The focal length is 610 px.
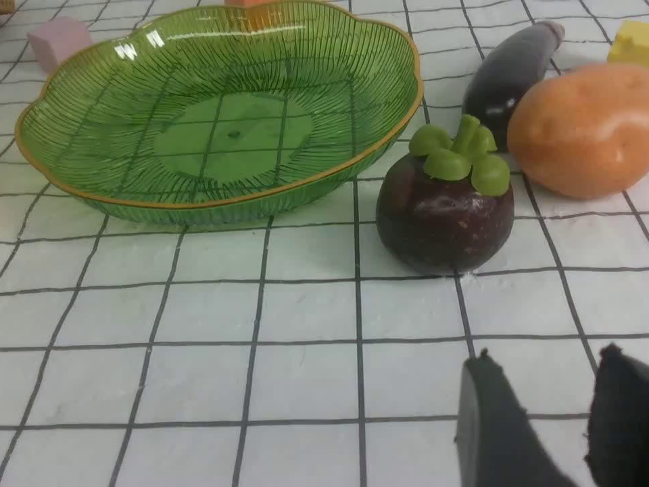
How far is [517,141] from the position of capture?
0.323m

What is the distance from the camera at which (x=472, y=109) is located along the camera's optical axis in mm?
370

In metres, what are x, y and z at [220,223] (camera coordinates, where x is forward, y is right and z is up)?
(0.345, -0.059, 0.011)

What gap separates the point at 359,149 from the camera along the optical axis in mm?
388

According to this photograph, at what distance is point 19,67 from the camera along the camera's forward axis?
1.756 ft

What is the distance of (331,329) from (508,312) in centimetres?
8.1

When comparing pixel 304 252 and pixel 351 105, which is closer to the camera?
pixel 304 252

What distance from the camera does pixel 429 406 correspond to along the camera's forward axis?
0.251 metres

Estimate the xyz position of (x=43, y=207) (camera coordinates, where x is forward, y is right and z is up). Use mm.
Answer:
(373, -172, 22)

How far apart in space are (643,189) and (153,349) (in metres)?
0.269

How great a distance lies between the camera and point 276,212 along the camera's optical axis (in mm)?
330

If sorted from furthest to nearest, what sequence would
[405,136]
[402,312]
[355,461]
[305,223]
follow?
[405,136], [305,223], [402,312], [355,461]

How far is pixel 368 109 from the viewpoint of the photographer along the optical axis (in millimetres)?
418

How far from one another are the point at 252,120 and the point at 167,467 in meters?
0.260

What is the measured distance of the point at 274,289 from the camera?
306 mm

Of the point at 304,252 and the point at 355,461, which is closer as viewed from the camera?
the point at 355,461

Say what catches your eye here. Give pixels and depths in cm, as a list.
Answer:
- mangosteen (443, 210): 27.3 cm

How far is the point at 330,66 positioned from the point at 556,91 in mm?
195
